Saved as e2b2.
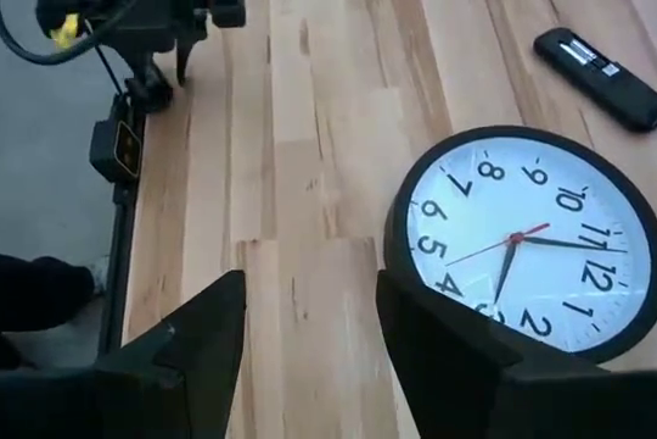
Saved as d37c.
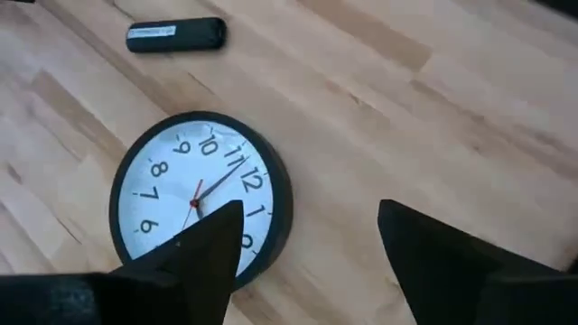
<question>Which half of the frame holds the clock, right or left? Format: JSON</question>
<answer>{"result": "left"}</answer>
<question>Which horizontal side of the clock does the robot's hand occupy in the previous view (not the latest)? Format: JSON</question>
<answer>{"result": "left"}</answer>
